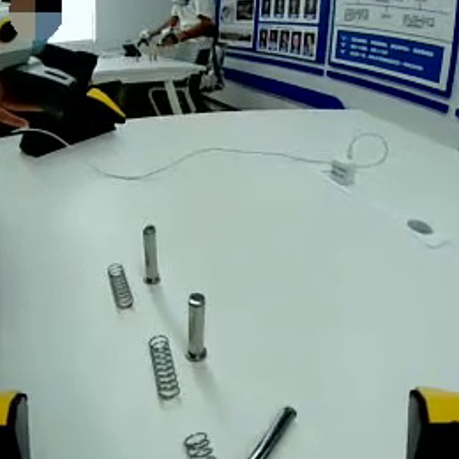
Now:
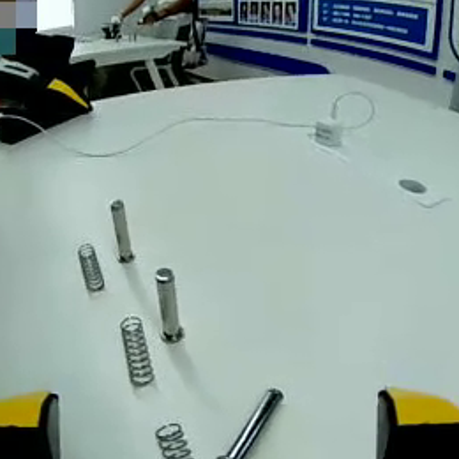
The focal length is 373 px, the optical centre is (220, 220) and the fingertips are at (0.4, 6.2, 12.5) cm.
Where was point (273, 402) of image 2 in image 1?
[288, 419]
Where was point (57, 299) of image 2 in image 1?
[85, 314]
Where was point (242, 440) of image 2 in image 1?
[259, 451]
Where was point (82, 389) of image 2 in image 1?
[111, 399]
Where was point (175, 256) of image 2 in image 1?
[199, 280]
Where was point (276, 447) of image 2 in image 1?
out of view
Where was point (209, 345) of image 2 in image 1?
[235, 366]
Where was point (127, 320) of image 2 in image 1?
[155, 338]
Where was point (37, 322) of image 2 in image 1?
[66, 334]
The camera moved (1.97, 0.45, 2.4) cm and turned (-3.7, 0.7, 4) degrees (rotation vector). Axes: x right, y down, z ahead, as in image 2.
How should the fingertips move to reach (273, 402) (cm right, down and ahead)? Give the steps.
Same point in image 1: (288, 419)
Lens distortion: too large to triangulate
Depth ≈ 19.8 cm
Right of the camera ≈ 3.1 cm
Down from the camera ≈ 10.6 cm
Offset = (right, down, depth) - fingertips = (3.1, 10.6, 19.8) - (0.4, 6.2, 12.5) = (2.7, 4.4, 7.3) cm
Would closing now pinch that exact spot? no
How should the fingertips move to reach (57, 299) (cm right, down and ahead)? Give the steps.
Same point in image 1: (85, 314)
Lens distortion: too large to triangulate
Depth ≈ 28.3 cm
Right of the camera ≈ -13.5 cm
Down from the camera ≈ 6.5 cm
Offset = (right, down, depth) - fingertips = (-13.5, 6.5, 28.3) - (0.4, 6.2, 12.5) = (-13.9, 0.3, 15.8) cm
Would closing now pinch that exact spot? no
